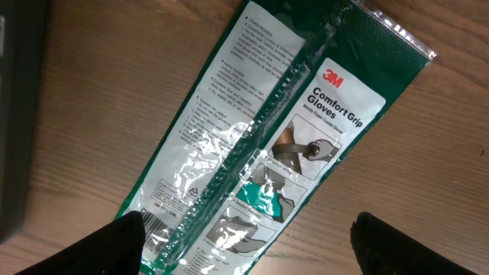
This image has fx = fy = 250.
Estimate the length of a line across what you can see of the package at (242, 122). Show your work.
Real size ≈ 13.0 cm
Endpoints: (196, 82), (317, 187)
Size in the image = sqrt((317 - 196)^2 + (187 - 82)^2) = 160 px
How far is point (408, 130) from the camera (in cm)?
20.3
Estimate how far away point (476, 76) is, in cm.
18.9
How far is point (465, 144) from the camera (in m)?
0.205
